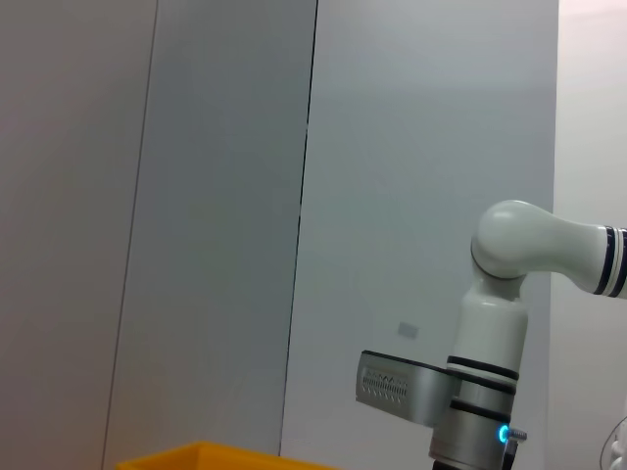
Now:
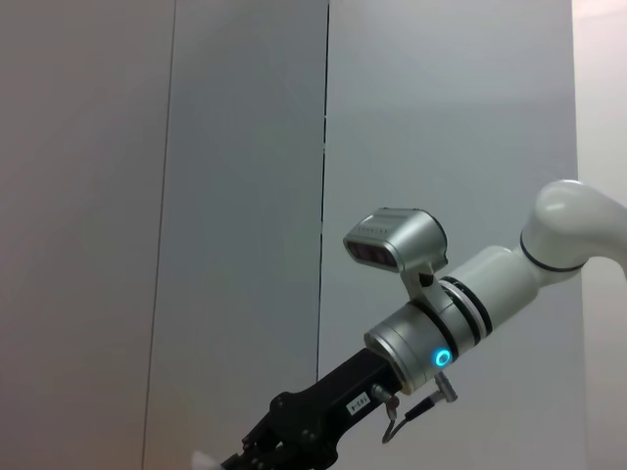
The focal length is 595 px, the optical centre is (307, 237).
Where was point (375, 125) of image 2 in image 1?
[358, 109]
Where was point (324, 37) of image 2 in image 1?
[312, 18]
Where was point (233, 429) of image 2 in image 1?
[202, 404]
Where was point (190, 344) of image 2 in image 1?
[161, 317]
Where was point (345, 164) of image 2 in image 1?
[326, 147]
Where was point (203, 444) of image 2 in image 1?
[170, 416]
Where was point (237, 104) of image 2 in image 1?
[219, 79]
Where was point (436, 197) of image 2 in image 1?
[415, 183]
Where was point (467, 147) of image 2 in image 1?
[448, 135]
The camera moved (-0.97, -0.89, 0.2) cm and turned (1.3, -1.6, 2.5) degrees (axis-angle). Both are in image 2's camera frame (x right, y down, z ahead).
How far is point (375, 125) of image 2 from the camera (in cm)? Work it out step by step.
Same point in image 1: (358, 109)
Lens distortion: small
Without the rotation = (358, 109) rotated by (-1.3, 1.6, -2.5) degrees = (369, 120)
Parallax in x = 369 - 375 = -6 px, too small to triangulate
Estimated depth ~ 100.5 cm
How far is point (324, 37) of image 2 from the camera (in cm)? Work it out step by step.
Same point in image 1: (312, 18)
Lens distortion: small
Without the rotation = (312, 18) rotated by (-1.3, 1.6, -2.5) degrees = (319, 33)
Parallax in x = 319 - 324 = -5 px, too small to triangulate
Estimated depth ~ 105.3 cm
